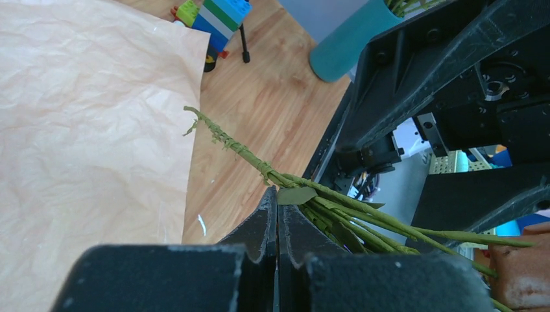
Operator: What depth does the camera see the spot at pixel (x=126, y=118) at? [inches] Answer in JSON.
Robot: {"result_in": 15.8}
Operator: Give the depth of the spot at pixel (x=2, y=94) relative to the camera. [inches] Answer in JSON.
Robot: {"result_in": 13.3}
Operator: For this photo, is the spot at pixel (x=451, y=235) or the spot at pixel (x=490, y=27) closer to the camera? Answer in JSON.
Robot: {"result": "spot at pixel (x=490, y=27)"}
Operator: how far between the spot at pixel (x=490, y=27) and the spot at pixel (x=104, y=211)
[inches] Answer in JSON.
Robot: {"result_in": 16.5}
